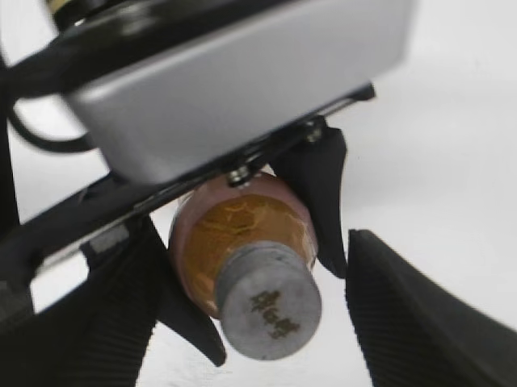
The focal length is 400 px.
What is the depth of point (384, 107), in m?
0.33
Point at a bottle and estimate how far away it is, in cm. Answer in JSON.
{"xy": [243, 245], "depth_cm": 11.5}
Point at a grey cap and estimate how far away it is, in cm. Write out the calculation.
Pixel: (268, 298)
Endpoints: (255, 243), (281, 357)
Size in the image = √((281 − 255)² + (357 − 243)²) = 117 px
Physical size ≈ 3.0 cm
Depth = focal length × physical size ÷ size in the image = 400 × 3.0 ÷ 117 = 10.3 cm
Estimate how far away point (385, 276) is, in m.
0.09
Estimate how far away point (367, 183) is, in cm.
33.5
